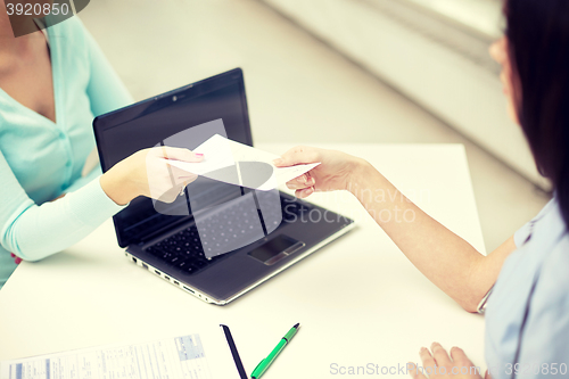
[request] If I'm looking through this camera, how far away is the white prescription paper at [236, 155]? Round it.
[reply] 120 cm.
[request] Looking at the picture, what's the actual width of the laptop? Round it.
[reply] 37 cm.
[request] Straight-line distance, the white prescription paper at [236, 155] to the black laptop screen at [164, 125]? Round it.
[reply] 15 cm.
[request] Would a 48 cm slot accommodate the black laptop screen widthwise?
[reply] Yes.
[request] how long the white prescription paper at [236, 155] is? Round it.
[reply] 24 cm.
